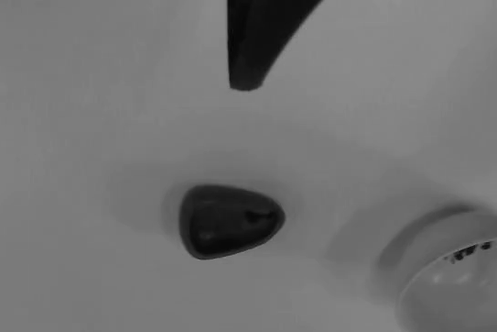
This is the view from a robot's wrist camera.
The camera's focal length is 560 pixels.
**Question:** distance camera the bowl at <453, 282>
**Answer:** 57.6 cm

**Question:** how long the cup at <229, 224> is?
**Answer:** 9.5 cm

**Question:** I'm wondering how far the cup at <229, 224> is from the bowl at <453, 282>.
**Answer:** 24.8 cm

